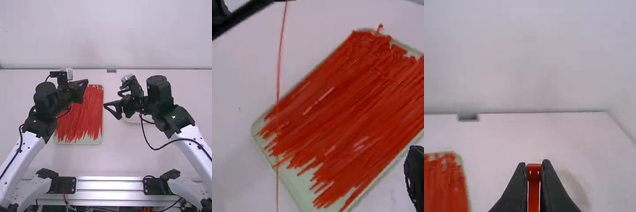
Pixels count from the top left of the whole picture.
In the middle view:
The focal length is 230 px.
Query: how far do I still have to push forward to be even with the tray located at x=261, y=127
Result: 346 millimetres or so.
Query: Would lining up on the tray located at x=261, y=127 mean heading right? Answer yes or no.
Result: No.
